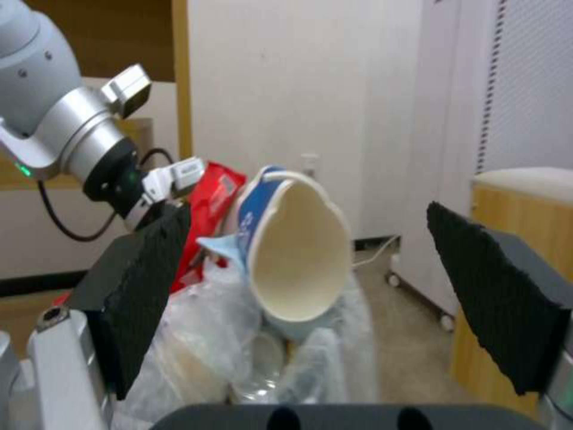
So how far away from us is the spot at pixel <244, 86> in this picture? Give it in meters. 1.195m
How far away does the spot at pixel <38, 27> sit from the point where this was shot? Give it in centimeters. 26.6cm
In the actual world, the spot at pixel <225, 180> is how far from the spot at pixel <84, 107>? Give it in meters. 0.150m
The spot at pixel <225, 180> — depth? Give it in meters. 0.339m
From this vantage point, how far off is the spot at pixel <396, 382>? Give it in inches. 30.5in
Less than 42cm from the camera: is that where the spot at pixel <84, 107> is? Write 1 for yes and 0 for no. 1
